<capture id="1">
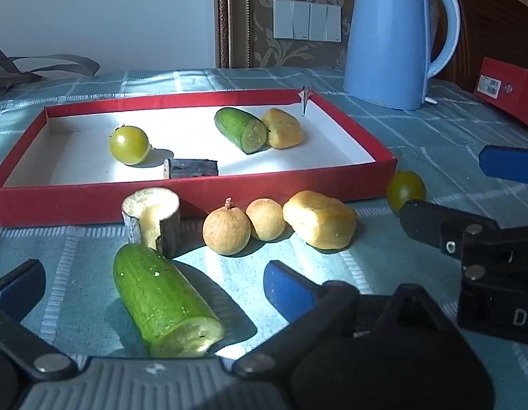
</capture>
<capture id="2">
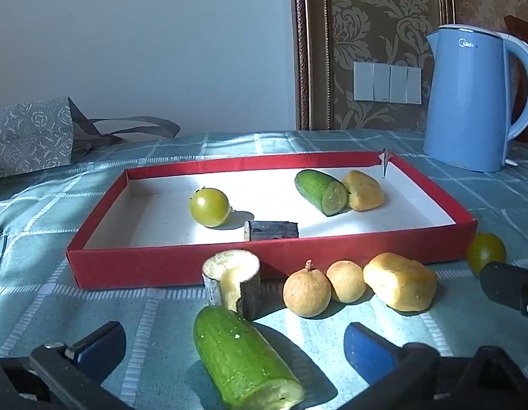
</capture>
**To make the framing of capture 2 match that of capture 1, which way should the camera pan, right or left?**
Right

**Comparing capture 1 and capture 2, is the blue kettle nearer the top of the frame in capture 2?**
No

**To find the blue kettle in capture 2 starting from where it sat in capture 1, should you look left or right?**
Right

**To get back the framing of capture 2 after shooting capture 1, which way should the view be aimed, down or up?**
Up

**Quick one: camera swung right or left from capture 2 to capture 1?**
Right

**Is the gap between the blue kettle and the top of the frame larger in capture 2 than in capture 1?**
Yes

